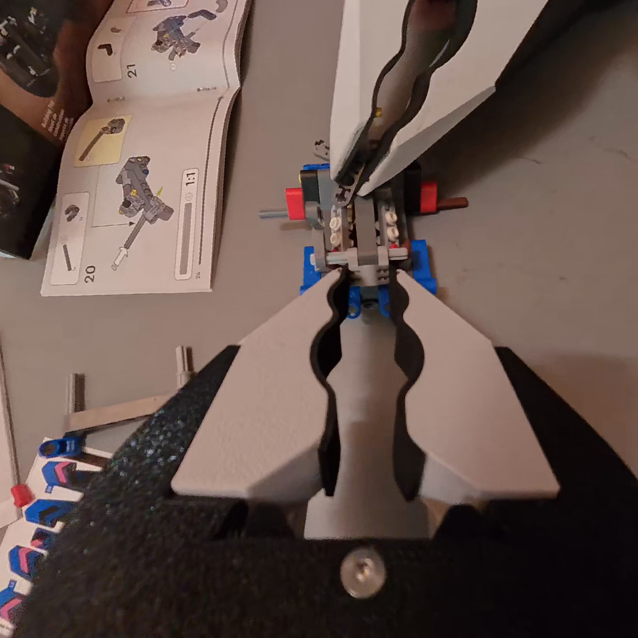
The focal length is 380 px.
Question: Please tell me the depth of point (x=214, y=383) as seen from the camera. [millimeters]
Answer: 89

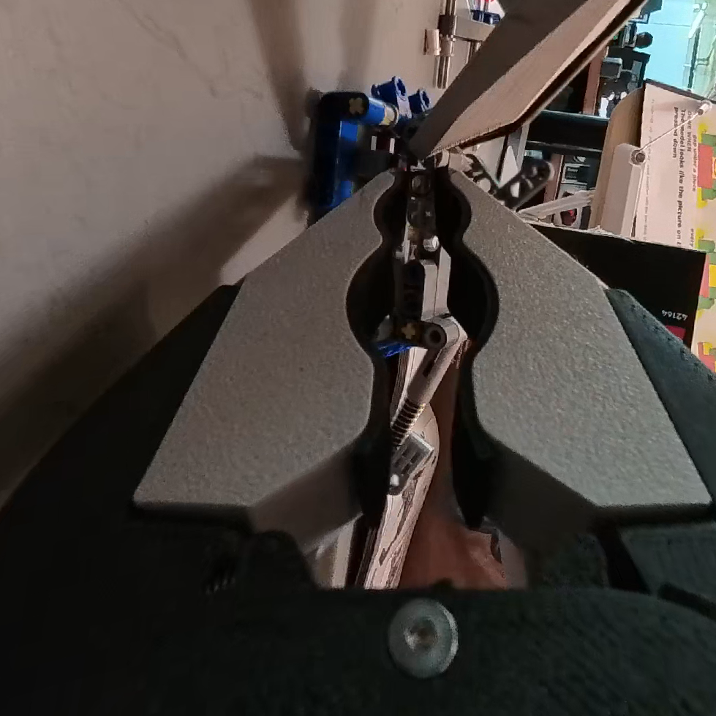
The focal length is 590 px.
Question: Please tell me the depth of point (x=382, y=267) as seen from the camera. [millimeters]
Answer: 105

